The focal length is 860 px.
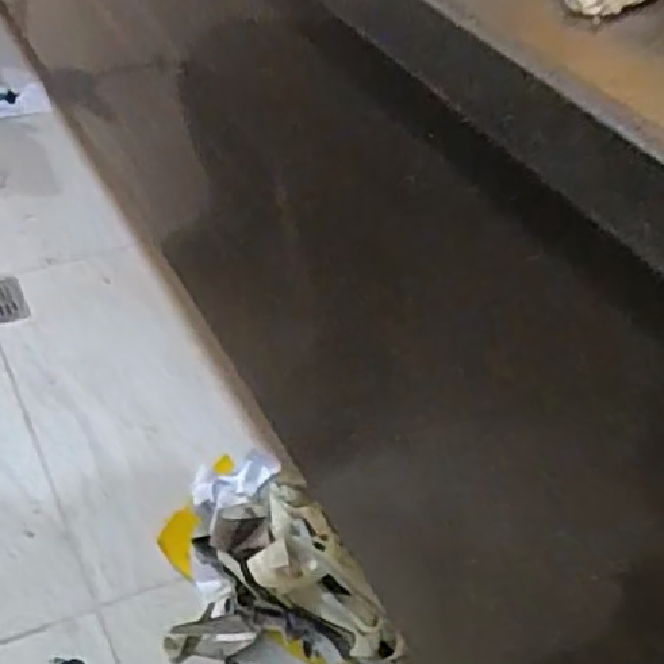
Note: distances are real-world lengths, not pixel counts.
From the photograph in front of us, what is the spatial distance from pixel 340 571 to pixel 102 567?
0.289 m

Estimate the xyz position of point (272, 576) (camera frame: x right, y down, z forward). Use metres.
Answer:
(-0.059, 0.240, 0.835)

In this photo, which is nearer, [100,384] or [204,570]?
[204,570]

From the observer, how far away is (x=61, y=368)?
3.860ft

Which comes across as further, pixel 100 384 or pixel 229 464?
pixel 100 384

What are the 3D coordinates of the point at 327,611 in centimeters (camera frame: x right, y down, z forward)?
(-0.6, 28.4, 87.4)

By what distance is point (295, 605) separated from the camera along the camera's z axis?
0.869 meters

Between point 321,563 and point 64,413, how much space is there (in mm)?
445

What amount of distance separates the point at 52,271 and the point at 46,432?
0.344 meters

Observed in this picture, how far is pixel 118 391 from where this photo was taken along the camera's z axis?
3.847 feet

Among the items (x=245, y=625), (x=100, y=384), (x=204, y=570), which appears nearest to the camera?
(x=245, y=625)

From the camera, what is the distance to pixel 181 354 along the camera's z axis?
124.0 centimetres

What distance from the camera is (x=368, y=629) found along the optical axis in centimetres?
87.7

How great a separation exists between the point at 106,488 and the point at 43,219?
57.4 cm

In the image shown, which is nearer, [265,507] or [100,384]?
[265,507]

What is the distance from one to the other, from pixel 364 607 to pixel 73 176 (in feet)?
3.138

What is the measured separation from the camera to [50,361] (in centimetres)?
118.1

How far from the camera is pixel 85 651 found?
0.890 metres

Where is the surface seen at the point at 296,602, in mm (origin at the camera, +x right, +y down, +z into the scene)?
(-37, 275, 870)

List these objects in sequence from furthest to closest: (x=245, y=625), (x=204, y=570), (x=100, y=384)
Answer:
(x=100, y=384) → (x=204, y=570) → (x=245, y=625)

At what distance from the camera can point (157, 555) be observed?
38.80 inches

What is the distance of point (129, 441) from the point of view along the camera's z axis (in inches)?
44.21

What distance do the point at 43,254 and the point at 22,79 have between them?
0.517 metres
